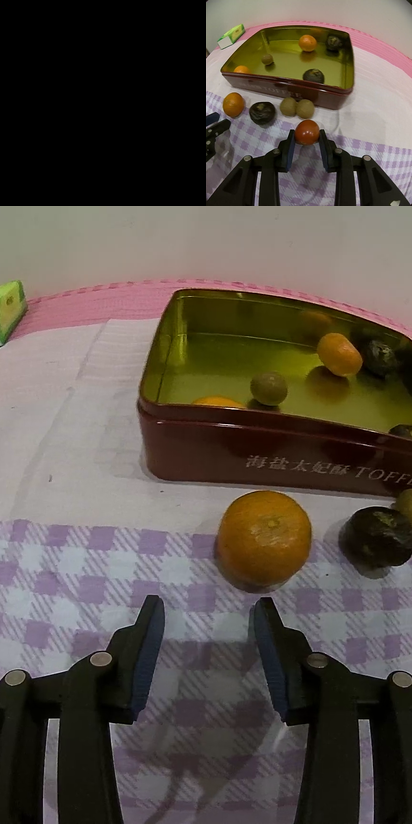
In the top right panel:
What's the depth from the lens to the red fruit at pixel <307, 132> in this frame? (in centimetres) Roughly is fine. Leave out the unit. 10
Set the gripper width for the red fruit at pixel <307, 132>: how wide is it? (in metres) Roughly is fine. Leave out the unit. 0.03
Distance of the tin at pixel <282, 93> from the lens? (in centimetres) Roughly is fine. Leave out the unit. 14
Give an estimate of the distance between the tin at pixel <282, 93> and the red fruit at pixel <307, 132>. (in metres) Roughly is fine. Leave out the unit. 0.07
